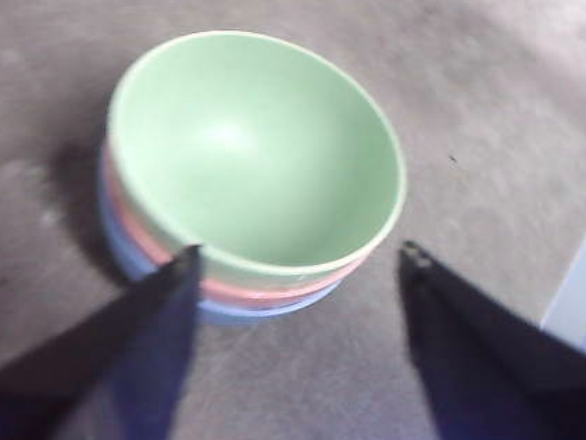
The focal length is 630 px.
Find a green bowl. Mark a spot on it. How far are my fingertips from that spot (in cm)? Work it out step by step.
Where the fingertips would meet: at (301, 264), depth ≈ 13.3 cm
Green bowl: at (256, 156), depth ≈ 39.9 cm
Ahead = object depth − fingertip depth = 39.9 − 13.3 = 26.6 cm
Right of the fingertips ≈ -2.9 cm
Down from the fingertips ≈ -1.5 cm
Total distance = √(ahead² + right² + down²) = √(26.6² + (-2.9)² + (-1.5)²) = 26.8 cm
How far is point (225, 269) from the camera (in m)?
0.26
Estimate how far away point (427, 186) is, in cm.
49.8
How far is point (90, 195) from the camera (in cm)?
38.5
